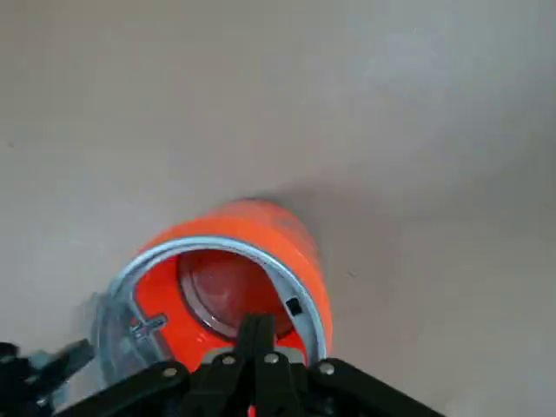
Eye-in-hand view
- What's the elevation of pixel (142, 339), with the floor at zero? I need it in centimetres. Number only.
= 21.2
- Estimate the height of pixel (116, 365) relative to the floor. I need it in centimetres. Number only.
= 22.9
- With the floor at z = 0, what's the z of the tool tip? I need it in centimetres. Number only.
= 28.6
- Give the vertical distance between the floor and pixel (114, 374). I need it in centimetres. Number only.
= 23.1
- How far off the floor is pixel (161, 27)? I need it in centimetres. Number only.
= 0.0
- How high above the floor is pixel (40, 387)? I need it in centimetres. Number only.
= 18.2
